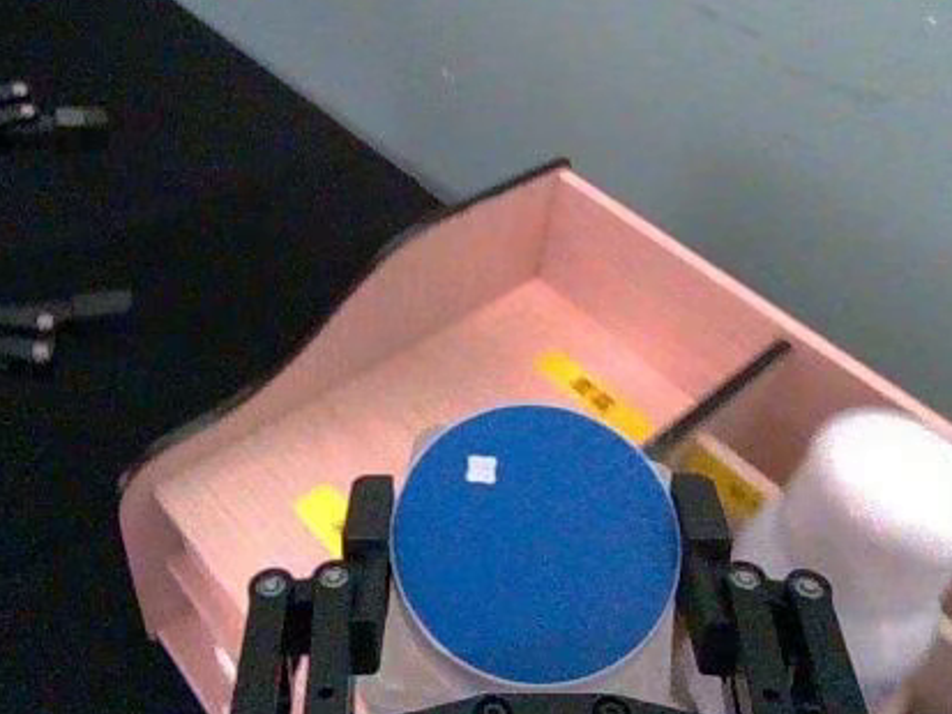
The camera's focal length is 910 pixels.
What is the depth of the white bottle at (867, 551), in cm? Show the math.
Actual size ≈ 3.8 cm
Edge pixels: (786, 487), (942, 610)
Apparent size = √((942 - 786)² + (610 - 487)²) = 199 px
Distance from the camera = focal length × actual size / apparent size = 910 × 3.8 / 199 = 17.4 cm
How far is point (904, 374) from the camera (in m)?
0.380
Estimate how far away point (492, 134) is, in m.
0.515
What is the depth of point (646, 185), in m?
0.446
